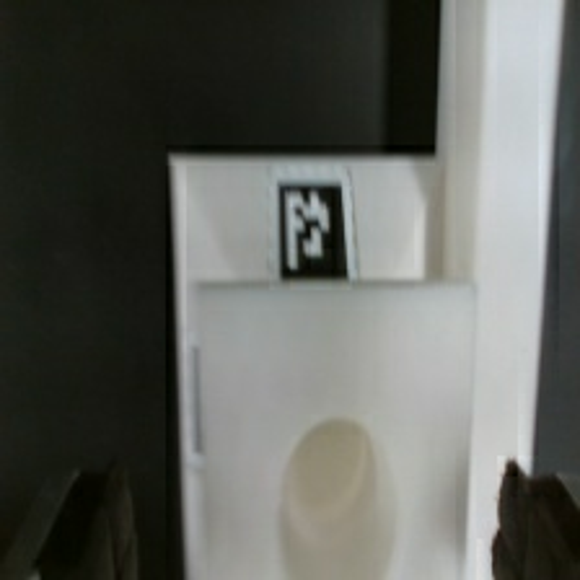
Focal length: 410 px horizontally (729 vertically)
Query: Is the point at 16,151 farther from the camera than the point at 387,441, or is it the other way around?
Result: The point at 16,151
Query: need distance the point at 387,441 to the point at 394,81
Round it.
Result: ~3 inches
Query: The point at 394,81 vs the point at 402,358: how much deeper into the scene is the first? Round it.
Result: ~2 inches
